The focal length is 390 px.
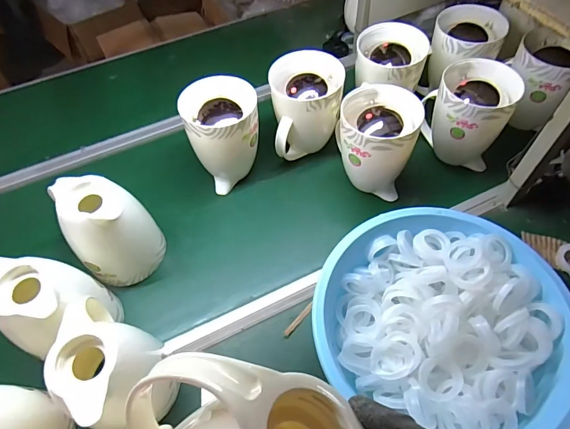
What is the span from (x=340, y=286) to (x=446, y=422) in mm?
240

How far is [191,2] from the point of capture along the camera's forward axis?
2367 mm

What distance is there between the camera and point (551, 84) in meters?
0.80

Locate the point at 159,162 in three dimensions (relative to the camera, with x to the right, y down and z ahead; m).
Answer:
(-0.290, -0.120, 0.906)

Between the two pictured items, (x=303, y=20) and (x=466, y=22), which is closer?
(x=466, y=22)

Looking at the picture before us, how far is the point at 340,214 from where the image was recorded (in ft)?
2.74

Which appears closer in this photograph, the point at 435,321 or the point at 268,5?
the point at 435,321

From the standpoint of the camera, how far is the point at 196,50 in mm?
1181

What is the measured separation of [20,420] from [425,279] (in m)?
0.61

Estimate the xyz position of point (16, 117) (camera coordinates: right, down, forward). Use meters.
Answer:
(-0.744, -0.267, 1.091)

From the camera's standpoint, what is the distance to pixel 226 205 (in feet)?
2.84

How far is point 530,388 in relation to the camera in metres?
0.55

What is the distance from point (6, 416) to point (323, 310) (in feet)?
1.45

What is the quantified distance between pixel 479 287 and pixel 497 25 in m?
0.64

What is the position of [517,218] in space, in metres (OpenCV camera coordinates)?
(0.482, 0.010, 0.799)

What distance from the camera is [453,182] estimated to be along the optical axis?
0.92m

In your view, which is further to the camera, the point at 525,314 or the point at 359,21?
the point at 359,21

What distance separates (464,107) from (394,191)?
0.21 m

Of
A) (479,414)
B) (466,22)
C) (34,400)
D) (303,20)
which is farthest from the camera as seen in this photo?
(303,20)

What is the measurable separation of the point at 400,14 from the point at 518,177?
568 millimetres

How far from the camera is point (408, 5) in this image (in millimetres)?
1029

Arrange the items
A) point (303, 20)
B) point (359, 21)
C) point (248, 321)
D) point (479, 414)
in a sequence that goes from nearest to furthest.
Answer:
point (479, 414) → point (248, 321) → point (359, 21) → point (303, 20)

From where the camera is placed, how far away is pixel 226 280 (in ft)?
2.55
